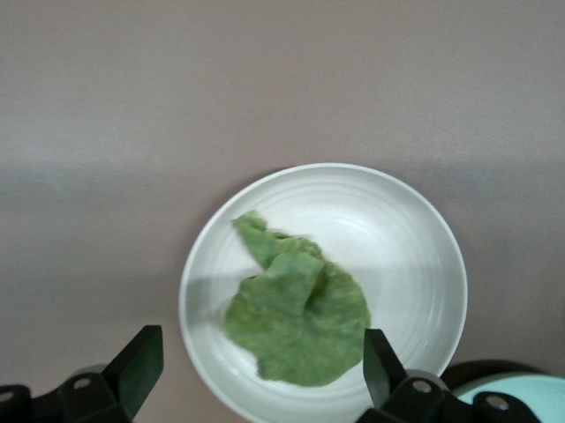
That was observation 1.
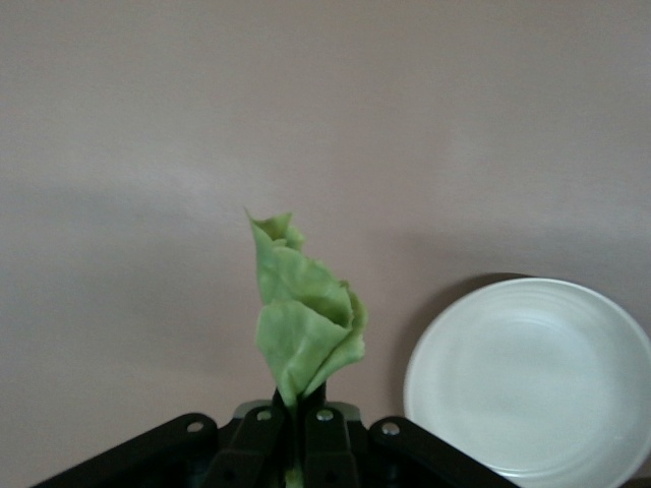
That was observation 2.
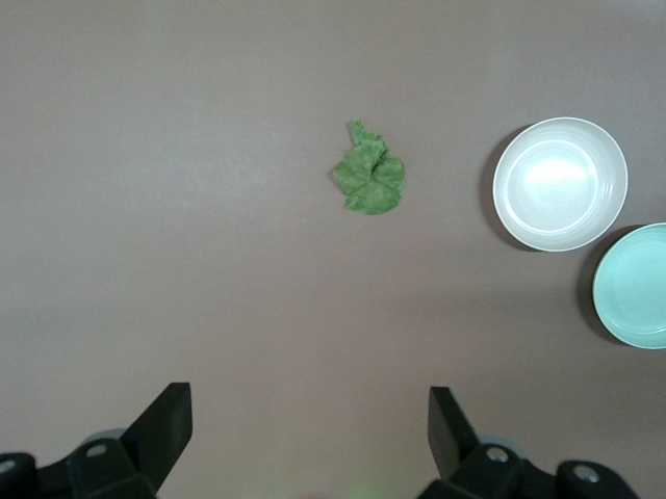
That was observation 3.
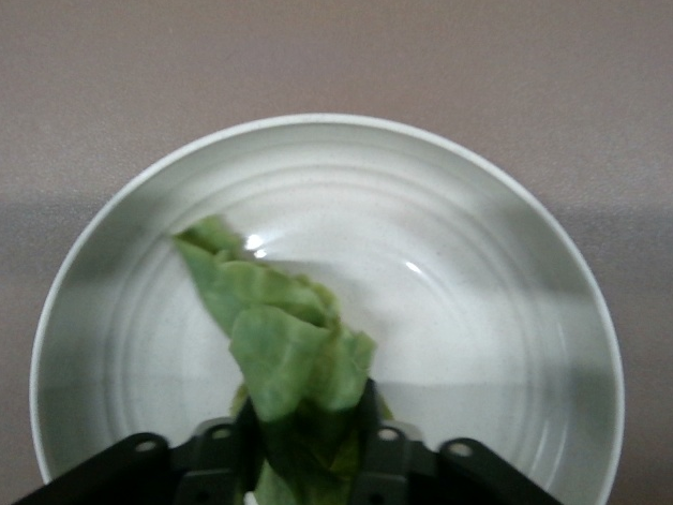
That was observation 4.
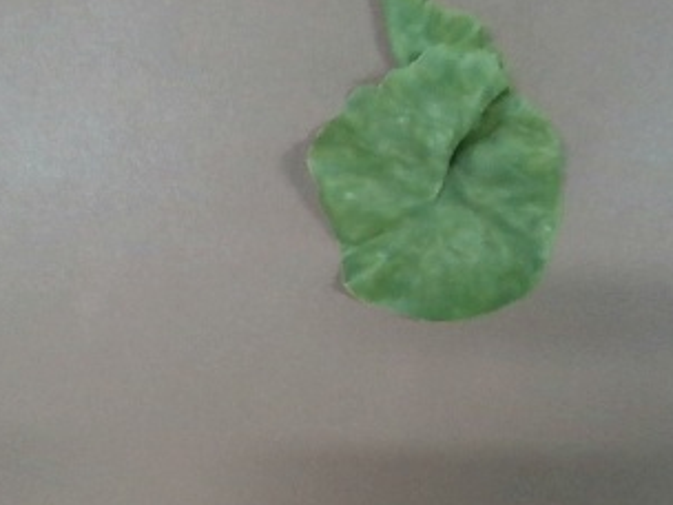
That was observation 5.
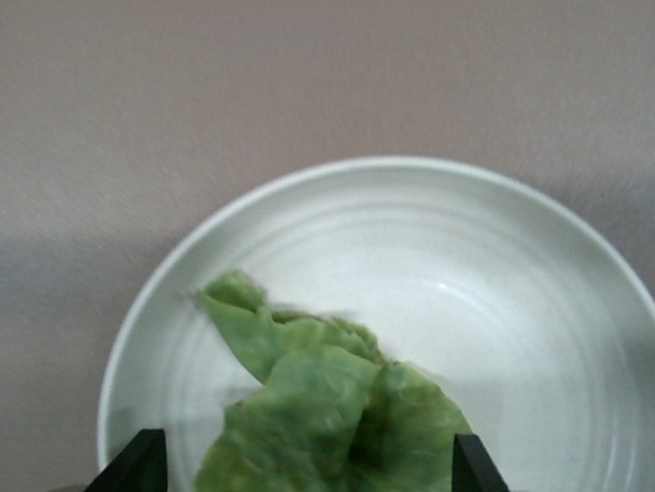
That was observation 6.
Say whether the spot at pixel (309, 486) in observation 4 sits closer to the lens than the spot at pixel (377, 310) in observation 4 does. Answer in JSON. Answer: {"value": true}
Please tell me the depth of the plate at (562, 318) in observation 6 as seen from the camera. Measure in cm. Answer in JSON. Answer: {"value_cm": 17.0}
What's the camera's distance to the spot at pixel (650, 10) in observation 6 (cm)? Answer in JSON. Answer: {"value_cm": 17.2}
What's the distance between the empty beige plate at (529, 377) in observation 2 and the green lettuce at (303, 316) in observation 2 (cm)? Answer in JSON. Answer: {"value_cm": 28.5}
